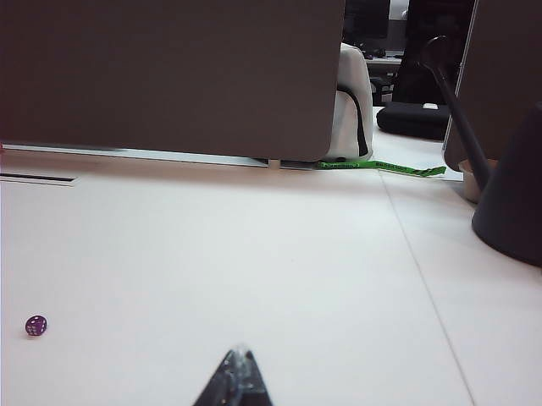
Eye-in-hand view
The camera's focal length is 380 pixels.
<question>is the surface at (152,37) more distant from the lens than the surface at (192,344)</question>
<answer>Yes.</answer>
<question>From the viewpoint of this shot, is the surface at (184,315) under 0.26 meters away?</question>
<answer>No.</answer>
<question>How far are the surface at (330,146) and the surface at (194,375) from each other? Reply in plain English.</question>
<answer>0.495 meters or so.</answer>
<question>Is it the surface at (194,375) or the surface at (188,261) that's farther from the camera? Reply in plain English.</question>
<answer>My answer is the surface at (188,261).</answer>
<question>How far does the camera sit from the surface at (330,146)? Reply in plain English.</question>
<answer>Depth: 0.701 meters.</answer>
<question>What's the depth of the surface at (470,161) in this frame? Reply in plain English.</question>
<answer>Roughly 0.576 meters from the viewpoint.</answer>
